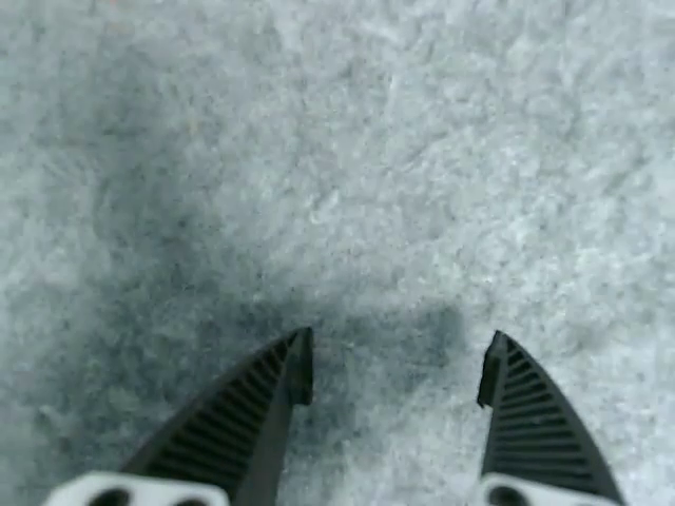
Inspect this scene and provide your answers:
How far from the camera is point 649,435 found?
0.126 m

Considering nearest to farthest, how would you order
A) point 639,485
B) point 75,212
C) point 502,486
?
1. point 502,486
2. point 639,485
3. point 75,212

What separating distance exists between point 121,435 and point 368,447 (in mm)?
70

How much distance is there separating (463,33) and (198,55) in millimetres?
84

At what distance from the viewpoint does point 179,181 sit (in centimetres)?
14.7

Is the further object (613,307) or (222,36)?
(222,36)

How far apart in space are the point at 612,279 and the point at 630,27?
0.077 metres

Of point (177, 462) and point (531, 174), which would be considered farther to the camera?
point (531, 174)

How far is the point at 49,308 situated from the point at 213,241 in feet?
0.176

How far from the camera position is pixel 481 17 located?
0.485 ft

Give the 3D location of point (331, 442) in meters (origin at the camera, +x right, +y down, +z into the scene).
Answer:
(-0.005, 0.052, 0.131)

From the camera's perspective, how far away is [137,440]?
0.446 feet

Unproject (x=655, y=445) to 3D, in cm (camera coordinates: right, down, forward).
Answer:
(8.0, 5.1, 12.5)

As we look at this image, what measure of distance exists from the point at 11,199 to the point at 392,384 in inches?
5.22

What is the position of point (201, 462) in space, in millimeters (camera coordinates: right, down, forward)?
(-25, 36, 82)

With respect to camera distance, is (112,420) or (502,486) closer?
(502,486)

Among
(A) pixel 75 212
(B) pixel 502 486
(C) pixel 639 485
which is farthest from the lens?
(A) pixel 75 212

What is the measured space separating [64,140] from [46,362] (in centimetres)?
6.9

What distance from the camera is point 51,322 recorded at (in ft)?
0.471

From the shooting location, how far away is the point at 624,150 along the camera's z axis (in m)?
0.137

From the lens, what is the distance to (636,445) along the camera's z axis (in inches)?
4.94

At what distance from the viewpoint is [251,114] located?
0.149m

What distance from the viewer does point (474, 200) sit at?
0.139 meters
